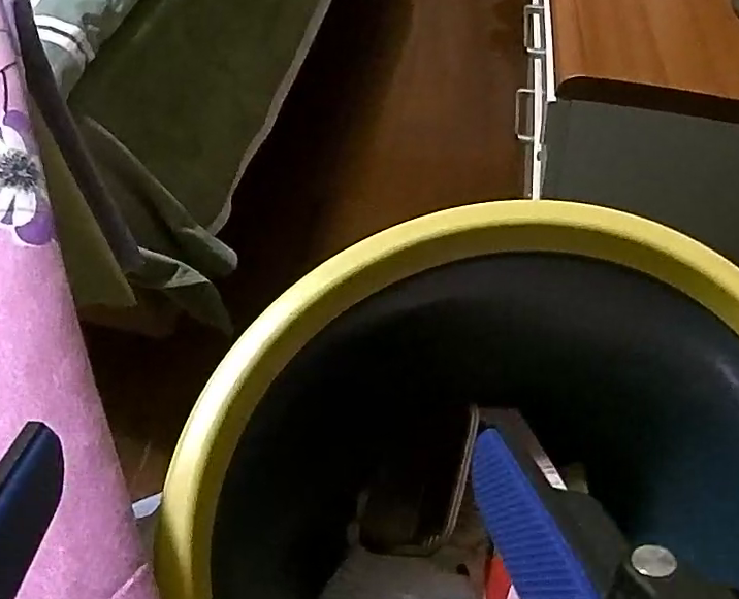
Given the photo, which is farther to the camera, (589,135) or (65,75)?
(65,75)

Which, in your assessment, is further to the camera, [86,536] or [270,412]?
[270,412]

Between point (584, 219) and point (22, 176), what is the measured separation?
20.8 centimetres

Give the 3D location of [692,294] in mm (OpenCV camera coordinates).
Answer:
(122, -1, 218)

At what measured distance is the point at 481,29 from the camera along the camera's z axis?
1486 mm

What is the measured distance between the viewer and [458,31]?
4.876 ft

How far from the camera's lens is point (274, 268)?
1.125 meters

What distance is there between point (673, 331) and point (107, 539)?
0.211 m

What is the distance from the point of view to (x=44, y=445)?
10.1 cm

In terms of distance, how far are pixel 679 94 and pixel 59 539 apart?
0.500m

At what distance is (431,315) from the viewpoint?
24.7 centimetres

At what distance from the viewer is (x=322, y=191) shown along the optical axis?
1.224 metres

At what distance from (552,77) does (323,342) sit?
1.191 ft

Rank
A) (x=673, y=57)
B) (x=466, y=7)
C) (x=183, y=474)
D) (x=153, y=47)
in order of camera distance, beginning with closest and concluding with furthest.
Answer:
1. (x=183, y=474)
2. (x=673, y=57)
3. (x=153, y=47)
4. (x=466, y=7)

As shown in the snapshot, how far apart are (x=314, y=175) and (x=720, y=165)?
2.894 feet

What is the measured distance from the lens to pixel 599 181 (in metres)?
0.530

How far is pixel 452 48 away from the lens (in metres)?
1.449

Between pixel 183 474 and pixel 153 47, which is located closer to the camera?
pixel 183 474

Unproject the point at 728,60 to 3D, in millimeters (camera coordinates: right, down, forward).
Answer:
(318, -196, 457)

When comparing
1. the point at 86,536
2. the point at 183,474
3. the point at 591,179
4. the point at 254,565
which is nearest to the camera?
the point at 86,536

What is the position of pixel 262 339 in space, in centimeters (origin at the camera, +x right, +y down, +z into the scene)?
(-3.6, 1.4, 21.2)

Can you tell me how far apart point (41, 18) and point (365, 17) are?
1.128 m

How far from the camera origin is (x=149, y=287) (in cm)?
64.5
